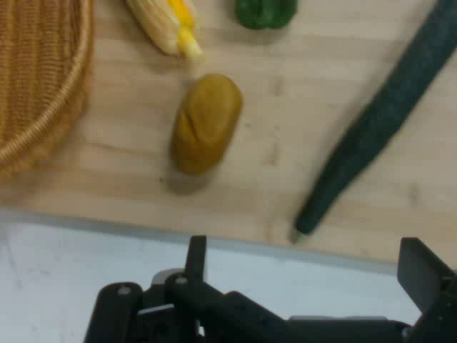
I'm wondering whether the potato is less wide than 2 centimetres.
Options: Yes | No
No

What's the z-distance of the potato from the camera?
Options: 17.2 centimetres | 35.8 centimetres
35.8 centimetres

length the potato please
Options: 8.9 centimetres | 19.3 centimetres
8.9 centimetres

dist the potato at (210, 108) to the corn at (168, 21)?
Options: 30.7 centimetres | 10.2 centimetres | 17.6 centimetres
10.2 centimetres

